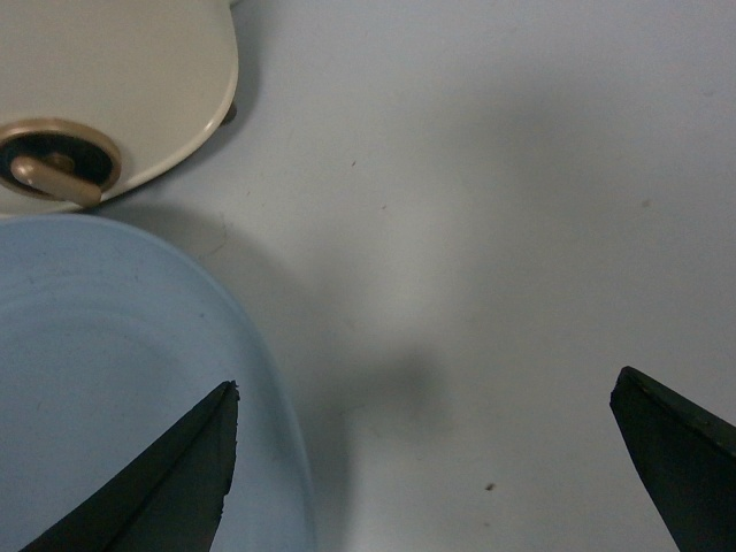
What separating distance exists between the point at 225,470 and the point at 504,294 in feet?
0.395

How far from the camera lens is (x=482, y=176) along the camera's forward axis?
0.193 metres

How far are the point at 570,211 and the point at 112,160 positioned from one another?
7.02 inches

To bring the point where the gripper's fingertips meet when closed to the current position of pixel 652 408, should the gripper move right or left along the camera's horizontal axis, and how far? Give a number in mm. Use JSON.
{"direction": "right", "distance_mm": 45}

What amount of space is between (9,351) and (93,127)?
0.105m

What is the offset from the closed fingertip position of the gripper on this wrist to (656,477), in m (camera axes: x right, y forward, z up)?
(0.047, -0.014, -0.015)

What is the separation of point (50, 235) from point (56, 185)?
31mm

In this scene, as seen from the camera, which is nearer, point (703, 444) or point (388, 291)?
point (703, 444)

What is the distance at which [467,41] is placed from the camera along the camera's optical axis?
21.7 cm

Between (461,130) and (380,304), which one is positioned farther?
(461,130)

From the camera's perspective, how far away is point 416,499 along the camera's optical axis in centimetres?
15.8

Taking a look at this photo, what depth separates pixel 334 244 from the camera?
192 mm

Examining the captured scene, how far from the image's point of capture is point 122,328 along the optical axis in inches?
7.31

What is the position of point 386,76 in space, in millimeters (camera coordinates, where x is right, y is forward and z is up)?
(9, 218, 98)

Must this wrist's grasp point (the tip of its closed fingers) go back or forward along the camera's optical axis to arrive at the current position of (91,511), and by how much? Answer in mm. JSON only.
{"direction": "back", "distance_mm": 33}

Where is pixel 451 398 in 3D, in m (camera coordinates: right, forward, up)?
(0.030, 0.166, -0.043)

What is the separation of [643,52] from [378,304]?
0.531ft

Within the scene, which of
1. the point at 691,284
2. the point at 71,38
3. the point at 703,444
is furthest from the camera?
the point at 691,284

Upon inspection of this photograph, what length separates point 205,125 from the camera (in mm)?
188

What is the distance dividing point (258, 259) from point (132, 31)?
3.56 inches

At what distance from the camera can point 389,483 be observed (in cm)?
16.1

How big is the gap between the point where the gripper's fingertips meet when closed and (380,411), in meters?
0.072

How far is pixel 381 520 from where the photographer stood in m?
0.158

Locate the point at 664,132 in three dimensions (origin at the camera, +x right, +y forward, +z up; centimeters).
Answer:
(12.2, 18.7, 6.1)

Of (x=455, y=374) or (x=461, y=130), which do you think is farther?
(x=461, y=130)

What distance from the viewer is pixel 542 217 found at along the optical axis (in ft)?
0.602

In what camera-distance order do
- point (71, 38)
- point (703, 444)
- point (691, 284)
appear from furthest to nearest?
1. point (691, 284)
2. point (71, 38)
3. point (703, 444)
